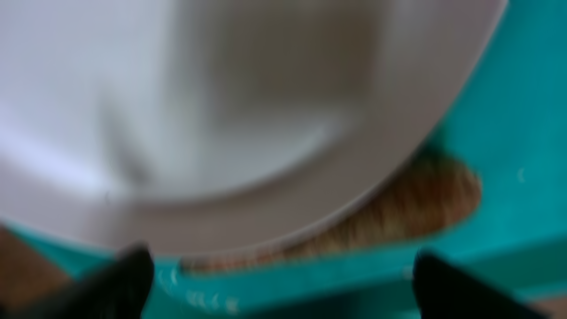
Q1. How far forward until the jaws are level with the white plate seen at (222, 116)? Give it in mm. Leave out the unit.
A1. 24

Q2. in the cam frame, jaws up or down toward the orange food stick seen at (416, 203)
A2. up

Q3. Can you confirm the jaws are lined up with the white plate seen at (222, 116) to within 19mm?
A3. no

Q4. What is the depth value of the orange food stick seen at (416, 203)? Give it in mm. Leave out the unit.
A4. 80

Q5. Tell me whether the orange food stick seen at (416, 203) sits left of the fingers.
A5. no

